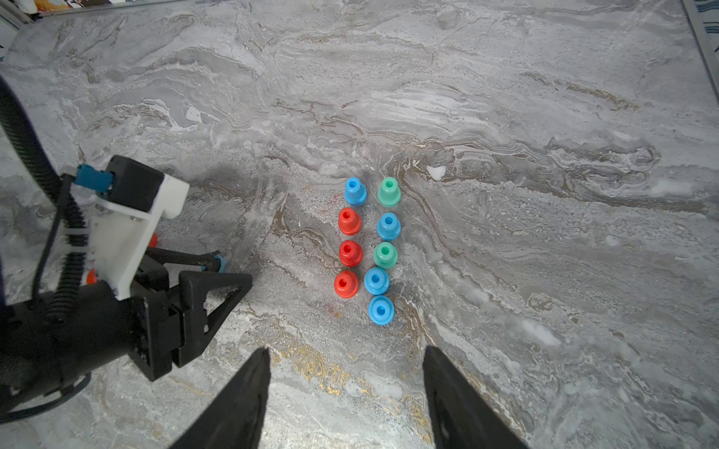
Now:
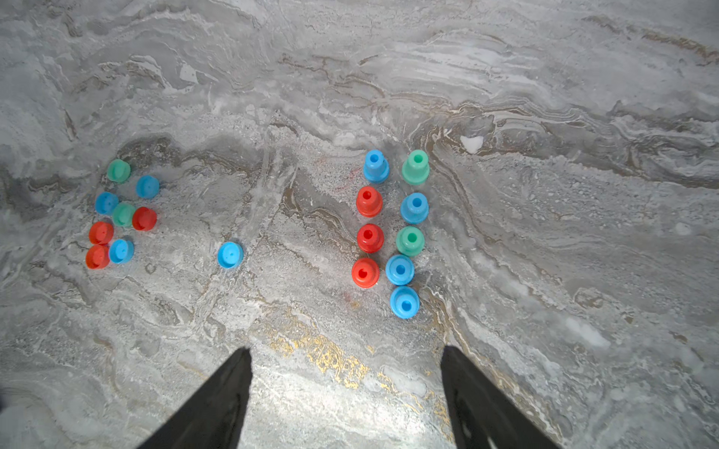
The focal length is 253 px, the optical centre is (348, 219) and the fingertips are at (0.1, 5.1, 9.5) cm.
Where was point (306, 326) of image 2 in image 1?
[292, 336]
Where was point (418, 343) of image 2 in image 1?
[395, 348]
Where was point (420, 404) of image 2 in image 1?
[398, 407]
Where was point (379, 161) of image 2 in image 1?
[356, 187]
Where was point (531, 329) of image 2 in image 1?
[493, 332]
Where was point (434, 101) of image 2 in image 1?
[404, 137]
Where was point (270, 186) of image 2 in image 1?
[263, 209]
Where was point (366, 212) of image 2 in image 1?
[347, 230]
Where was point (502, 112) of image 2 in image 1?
[460, 146]
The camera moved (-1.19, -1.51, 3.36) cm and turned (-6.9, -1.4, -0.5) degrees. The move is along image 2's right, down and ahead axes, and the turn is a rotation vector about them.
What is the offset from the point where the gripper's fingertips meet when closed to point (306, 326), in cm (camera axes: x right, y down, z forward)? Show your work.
Same point in image 1: (292, 336)
Lens distortion: small
Without the rotation = (292, 336) rotated by (6.9, 1.4, 0.5) degrees = (300, 300)
Disparity in y = 300 - 326 = -26 px
Pixels from centre = 300 - 219 = 81 px
Depth = (focal length * move down - pixels from centre * move ahead) / disparity = (253 * (-1.51) - 81 * 3.36) / (-26) = (-382.03 - 272.16) / (-26) = -654.19 / (-26) = 25.2 cm
Right of the camera: about -4.2 cm
Down from the camera: about 10.0 cm
From the fingertips = (right, down, depth) - fingertips = (-4.2, 10.0, 25.2) - (0.1, 5.1, 9.5) = (-4.3, 4.9, 15.7) cm
Would the fingertips close on that exact spot? no
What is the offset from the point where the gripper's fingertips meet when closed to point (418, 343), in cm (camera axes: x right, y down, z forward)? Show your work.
Same point in image 1: (395, 348)
Lens distortion: small
Without the rotation = (395, 348) rotated by (6.9, 1.4, 0.5) degrees = (398, 313)
Disparity in y = 313 - 343 = -30 px
Pixels from centre = 313 - 219 = 94 px
Depth = (focal length * move down - pixels from centre * move ahead) / disparity = (253 * (-1.51) - 94 * 3.36) / (-30) = (-382.03 - 315.84) / (-30) = -697.87 / (-30) = 23.3 cm
Right of the camera: about 6.5 cm
Down from the camera: about 10.7 cm
From the fingertips = (right, down, depth) - fingertips = (6.5, 10.7, 23.3) - (0.1, 5.1, 9.5) = (6.4, 5.6, 13.8) cm
Would the fingertips close on that exact spot? no
